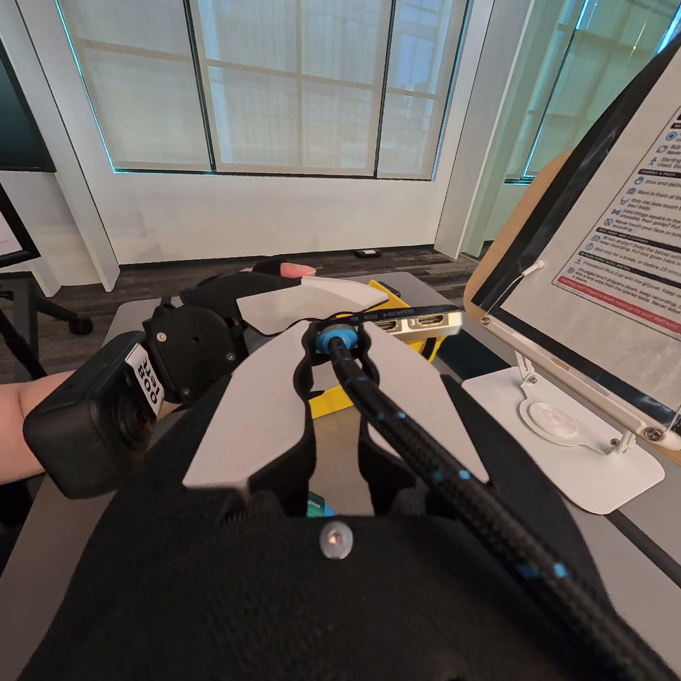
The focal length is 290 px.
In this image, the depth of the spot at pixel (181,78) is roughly 2.06 m.
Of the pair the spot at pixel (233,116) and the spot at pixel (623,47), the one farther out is the spot at pixel (623,47).
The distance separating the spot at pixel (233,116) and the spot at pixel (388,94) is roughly 1.41 m.
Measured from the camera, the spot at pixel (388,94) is 2.60 m away.
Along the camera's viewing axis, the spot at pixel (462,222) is 3.15 m out.
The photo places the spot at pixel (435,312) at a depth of 0.16 m.
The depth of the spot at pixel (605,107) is 3.56 m.
